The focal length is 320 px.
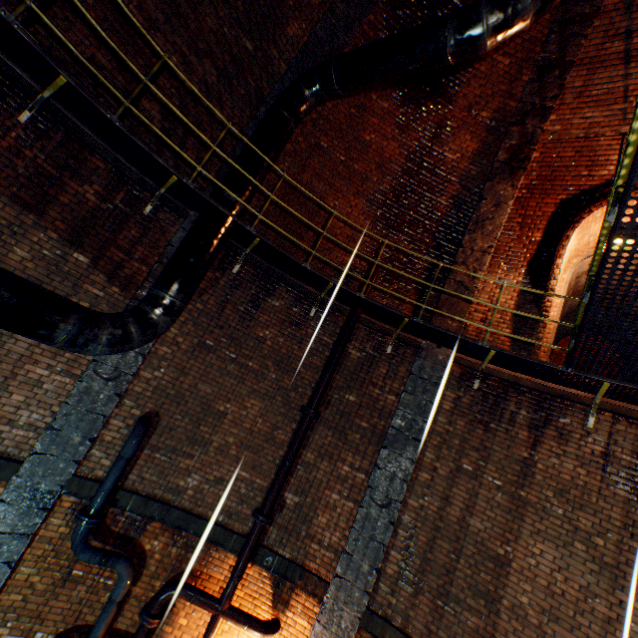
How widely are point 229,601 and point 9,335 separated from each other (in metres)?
5.50

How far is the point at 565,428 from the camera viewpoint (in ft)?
18.7

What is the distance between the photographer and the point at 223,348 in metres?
6.40

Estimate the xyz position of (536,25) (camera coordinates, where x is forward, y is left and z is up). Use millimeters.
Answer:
(6105, -4169, 5619)

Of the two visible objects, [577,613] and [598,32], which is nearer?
[577,613]

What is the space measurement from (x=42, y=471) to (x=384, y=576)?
19.4 feet

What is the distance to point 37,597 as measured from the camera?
5.00 meters

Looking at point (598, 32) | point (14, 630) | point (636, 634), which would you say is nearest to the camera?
point (636, 634)

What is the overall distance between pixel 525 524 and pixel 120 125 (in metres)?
8.78

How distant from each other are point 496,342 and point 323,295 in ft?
12.3

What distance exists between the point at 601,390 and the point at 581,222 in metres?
3.35

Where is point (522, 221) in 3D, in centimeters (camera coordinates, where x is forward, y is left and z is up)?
(689, -441, 210)

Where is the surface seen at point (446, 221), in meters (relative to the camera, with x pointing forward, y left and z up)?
(7.33, -2.92, 2.23)

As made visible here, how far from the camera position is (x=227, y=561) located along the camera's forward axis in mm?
5832

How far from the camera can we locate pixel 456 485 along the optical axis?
5930 mm

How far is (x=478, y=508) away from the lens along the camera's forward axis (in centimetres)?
569

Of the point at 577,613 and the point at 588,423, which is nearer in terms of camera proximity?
the point at 577,613

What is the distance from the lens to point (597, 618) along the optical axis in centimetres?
456

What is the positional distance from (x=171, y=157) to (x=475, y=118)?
6331 mm

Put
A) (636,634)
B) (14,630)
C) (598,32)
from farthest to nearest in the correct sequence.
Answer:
(598,32), (14,630), (636,634)

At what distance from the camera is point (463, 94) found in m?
6.83

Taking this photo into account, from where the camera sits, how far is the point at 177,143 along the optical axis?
5.90m

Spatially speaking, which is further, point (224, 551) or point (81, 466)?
point (224, 551)
